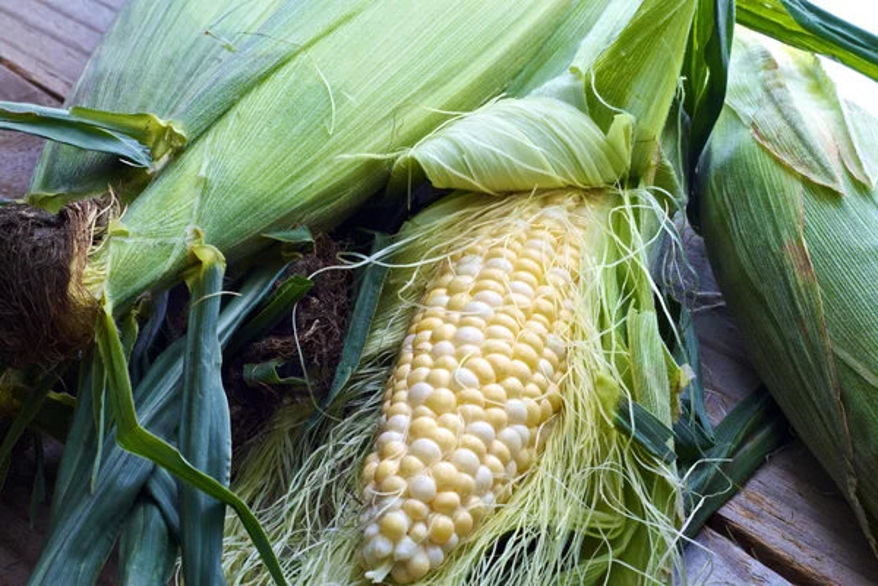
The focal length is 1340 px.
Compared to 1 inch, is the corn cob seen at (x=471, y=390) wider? Yes.
